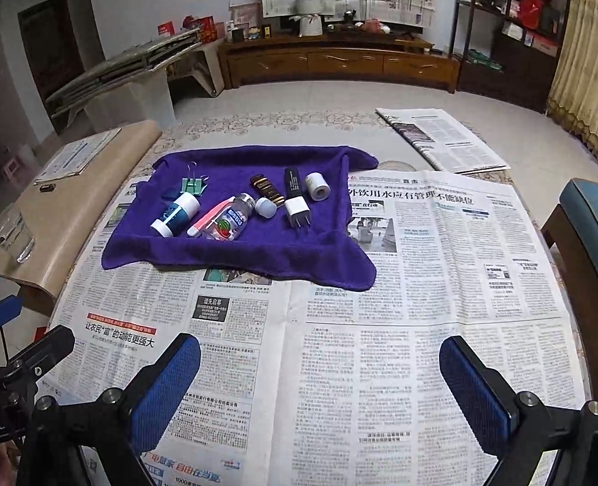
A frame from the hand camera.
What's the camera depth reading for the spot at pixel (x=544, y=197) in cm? 101.6
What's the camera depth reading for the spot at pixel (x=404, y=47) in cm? 163.4
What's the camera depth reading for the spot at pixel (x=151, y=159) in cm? 55.5
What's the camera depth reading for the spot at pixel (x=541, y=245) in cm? 32.0
